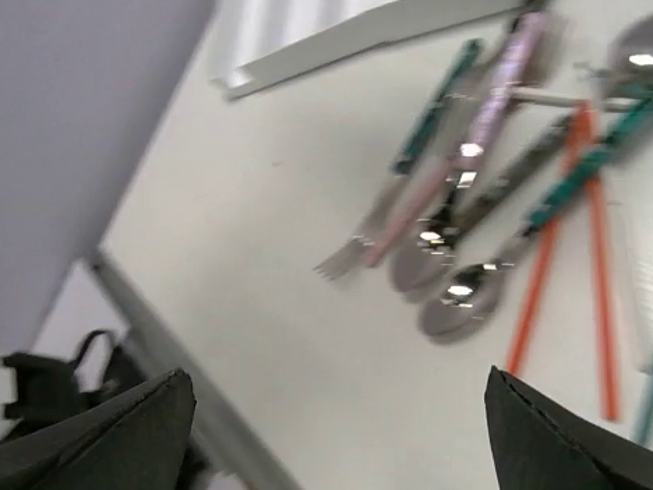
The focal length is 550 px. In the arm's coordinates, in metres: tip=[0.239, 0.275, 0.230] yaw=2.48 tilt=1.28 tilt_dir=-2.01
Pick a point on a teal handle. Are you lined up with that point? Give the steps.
Teal handle: pixel (424, 129)
Spot straight below the gripper: (572, 445)
Gap right in the picture ≈ -0.079 m
Gap up in the picture ≈ 0.239 m
Picture right, in the arm's axes = (cos(yaw), sin(yaw)) = (cos(2.48), sin(2.48)) = (-0.789, 0.614)
Picture up, in the arm's axes = (-sin(yaw), cos(yaw)) = (-0.614, -0.789)
Move = gap right × picture right + gap up × picture up = -0.079 × (-0.789, 0.614) + 0.239 × (-0.614, -0.789) = (-0.084, -0.237) m
Target = tip + move = (0.239, 0.275) + (-0.084, -0.237) = (0.155, 0.038) m
Distance to move = √((-0.084)² + (-0.237)²) = 0.251 m
Lined up (within 0.02 m)? 0.251 ≥ 0.02, so no
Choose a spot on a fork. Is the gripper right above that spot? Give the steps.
Fork: pixel (348, 257)
Spot straight below the gripper: (572, 445)
Gap right in the picture ≈ -0.159 m
Gap up in the picture ≈ 0.157 m
Picture right, in the arm's axes = (cos(yaw), sin(yaw)) = (cos(2.48), sin(2.48)) = (-0.789, 0.614)
Picture up, in the arm's axes = (-sin(yaw), cos(yaw)) = (-0.614, -0.789)
Move = gap right × picture right + gap up × picture up = -0.159 × (-0.789, 0.614) + 0.157 × (-0.614, -0.789) = (0.029, -0.221) m
Target = tip + move = (0.239, 0.275) + (0.029, -0.221) = (0.268, 0.054) m
Distance to move = √(0.029² + (-0.221)²) = 0.223 m
Lined up (within 0.02 m)? 0.223 ≥ 0.02, so no
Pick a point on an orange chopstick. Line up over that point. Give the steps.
Orange chopstick: pixel (586, 112)
Spot straight below the gripper: (572, 445)
Gap right in the picture ≈ 0.037 m
Gap up in the picture ≈ 0.202 m
Picture right, in the arm's axes = (cos(yaw), sin(yaw)) = (cos(2.48), sin(2.48)) = (-0.789, 0.614)
Picture up, in the arm's axes = (-sin(yaw), cos(yaw)) = (-0.614, -0.789)
Move = gap right × picture right + gap up × picture up = 0.037 × (-0.789, 0.614) + 0.202 × (-0.614, -0.789) = (-0.153, -0.137) m
Target = tip + move = (0.239, 0.275) + (-0.153, -0.137) = (0.086, 0.138) m
Distance to move = √((-0.153)² + (-0.137)²) = 0.205 m
Lined up before the move (within 0.02 m)? 0.205 ≥ 0.02, so no
